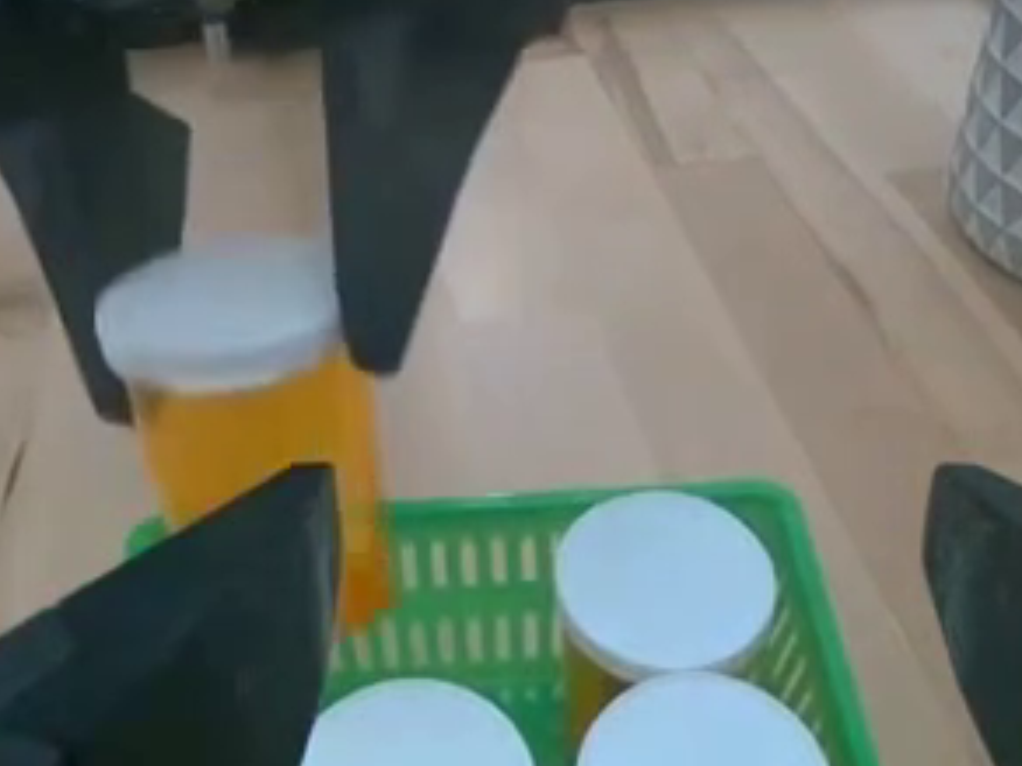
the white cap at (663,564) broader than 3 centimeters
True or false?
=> true
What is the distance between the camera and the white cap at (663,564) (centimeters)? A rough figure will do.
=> 23 centimeters.
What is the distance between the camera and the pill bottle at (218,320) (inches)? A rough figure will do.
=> Around 7 inches.
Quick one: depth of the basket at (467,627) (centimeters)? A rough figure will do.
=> Approximately 28 centimeters.
